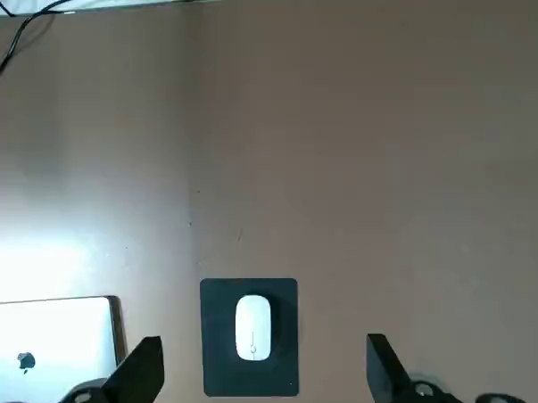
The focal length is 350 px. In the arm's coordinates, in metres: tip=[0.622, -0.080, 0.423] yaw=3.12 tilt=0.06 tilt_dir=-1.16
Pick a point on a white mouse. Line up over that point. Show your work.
White mouse: pixel (252, 308)
Where the gripper would land: (289, 233)
Offset right in the picture ≈ -0.059 m
Offset up in the picture ≈ -0.119 m
Picture right, in the arm's axes = (cos(yaw), sin(yaw)) = (cos(3.12), sin(3.12)) = (-1.000, 0.022)
Picture up, in the arm's axes = (-sin(yaw), cos(yaw)) = (-0.022, -1.000)
Move = offset right × picture right + offset up × picture up = -0.059 × (-1.000, 0.022) + (-0.119) × (-0.022, -1.000) = (0.062, 0.118) m
Target = tip + move = (0.622, -0.080) + (0.062, 0.118) = (0.684, 0.038) m
Distance to move = √(0.062² + 0.118²) = 0.133 m
Lined up to begin with (within 0.02 m)? 0.133 ≥ 0.02, so no
